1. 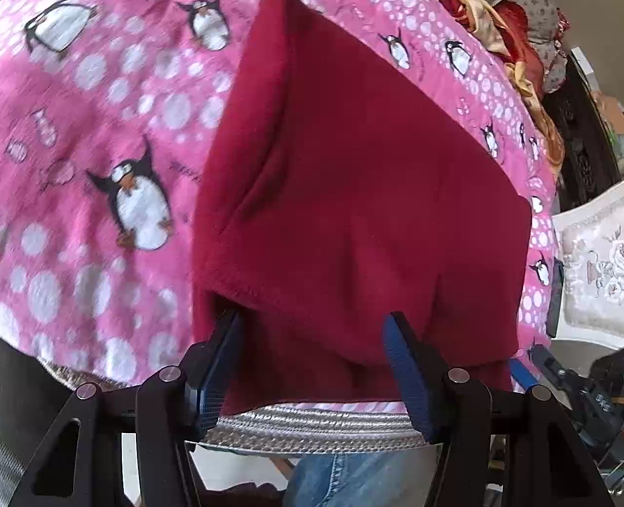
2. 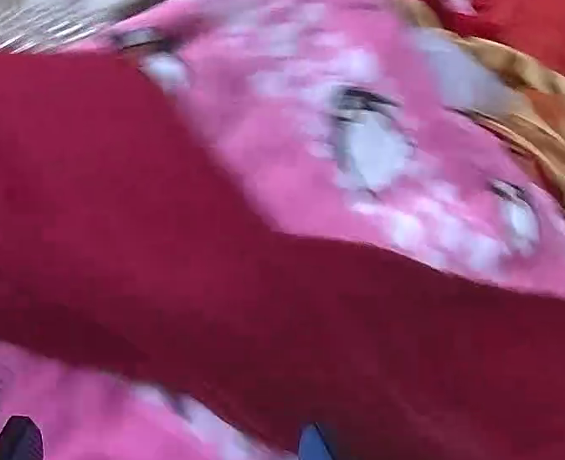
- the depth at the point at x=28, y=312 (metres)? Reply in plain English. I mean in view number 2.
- From the lens, the point at x=28, y=312 is about 0.12 m away.
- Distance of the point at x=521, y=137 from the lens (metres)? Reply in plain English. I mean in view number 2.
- The range from the camera to the point at x=521, y=137 is 0.32 m.
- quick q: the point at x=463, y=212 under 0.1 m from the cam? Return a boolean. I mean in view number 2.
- false
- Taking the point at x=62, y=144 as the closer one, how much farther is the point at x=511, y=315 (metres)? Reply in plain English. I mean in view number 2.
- The depth offset of the point at x=511, y=315 relative to the point at x=62, y=144 is 0.11 m.
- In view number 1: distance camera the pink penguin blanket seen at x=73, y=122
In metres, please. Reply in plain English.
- Looking through the camera, the pink penguin blanket seen at x=73, y=122 is about 0.10 m away.
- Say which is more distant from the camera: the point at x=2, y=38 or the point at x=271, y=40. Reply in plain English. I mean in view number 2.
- Comparing the point at x=271, y=40 and the point at x=2, y=38, the more distant object is the point at x=271, y=40.
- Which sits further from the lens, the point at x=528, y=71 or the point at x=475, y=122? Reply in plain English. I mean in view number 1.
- From the camera's viewpoint, the farther of the point at x=475, y=122 and the point at x=528, y=71 is the point at x=528, y=71.
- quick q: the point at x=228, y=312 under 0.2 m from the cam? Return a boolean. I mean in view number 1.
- true
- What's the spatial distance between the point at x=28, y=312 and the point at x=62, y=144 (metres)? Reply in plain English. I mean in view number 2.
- The 3D distance between the point at x=28, y=312 and the point at x=62, y=144 comes to 0.05 m.
